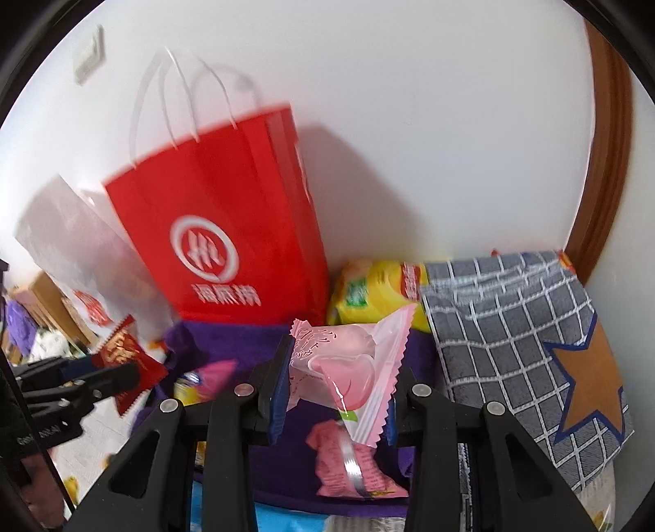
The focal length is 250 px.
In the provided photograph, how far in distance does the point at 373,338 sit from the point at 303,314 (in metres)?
0.20

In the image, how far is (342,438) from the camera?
184 millimetres

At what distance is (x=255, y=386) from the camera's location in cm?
8.0

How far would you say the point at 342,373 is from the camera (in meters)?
0.09

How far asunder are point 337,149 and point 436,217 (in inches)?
6.30

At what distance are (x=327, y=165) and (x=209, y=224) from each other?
155mm

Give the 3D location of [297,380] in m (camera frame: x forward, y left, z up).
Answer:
(0.105, 0.015, -0.045)

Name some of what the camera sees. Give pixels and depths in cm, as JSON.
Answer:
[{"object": "pink candy packet", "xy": [348, 360], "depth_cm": 9.1}]

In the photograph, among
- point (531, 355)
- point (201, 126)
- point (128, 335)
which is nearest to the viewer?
point (128, 335)

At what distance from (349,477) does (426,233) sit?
31.1 centimetres

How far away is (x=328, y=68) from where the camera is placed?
20.3cm

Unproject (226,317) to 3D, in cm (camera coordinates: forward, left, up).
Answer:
(31.4, 14.2, -5.3)

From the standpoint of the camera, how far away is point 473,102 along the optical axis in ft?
0.69

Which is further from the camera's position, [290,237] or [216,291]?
[216,291]

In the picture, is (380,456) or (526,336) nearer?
(380,456)

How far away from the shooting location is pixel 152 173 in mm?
179

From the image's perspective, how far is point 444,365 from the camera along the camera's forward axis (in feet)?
0.70

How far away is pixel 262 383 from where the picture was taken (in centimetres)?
8.2
